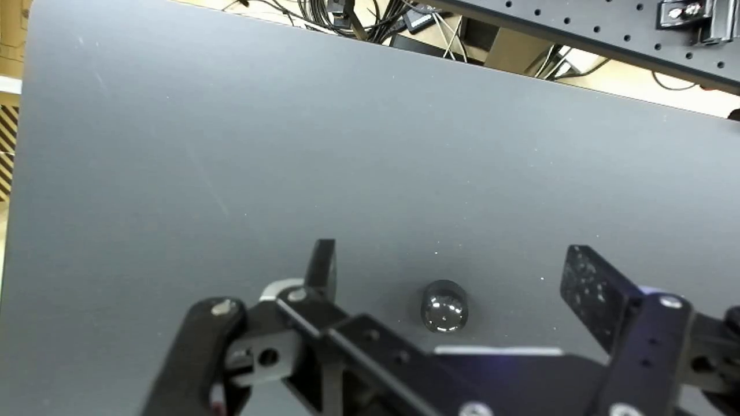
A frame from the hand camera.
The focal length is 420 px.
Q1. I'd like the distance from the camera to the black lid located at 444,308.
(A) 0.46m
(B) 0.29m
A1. (A) 0.46m

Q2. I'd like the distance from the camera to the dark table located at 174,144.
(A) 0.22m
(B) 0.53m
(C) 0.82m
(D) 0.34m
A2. (B) 0.53m

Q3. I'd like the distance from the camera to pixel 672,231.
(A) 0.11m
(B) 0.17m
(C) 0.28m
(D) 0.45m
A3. (D) 0.45m

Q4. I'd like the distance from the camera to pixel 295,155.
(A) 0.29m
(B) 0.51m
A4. (B) 0.51m

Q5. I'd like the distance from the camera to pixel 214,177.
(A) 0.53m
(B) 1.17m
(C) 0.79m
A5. (A) 0.53m

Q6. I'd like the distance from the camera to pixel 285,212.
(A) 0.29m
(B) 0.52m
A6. (B) 0.52m

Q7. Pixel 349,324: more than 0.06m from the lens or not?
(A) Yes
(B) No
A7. (A) Yes

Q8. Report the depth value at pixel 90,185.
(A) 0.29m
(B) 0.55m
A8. (B) 0.55m

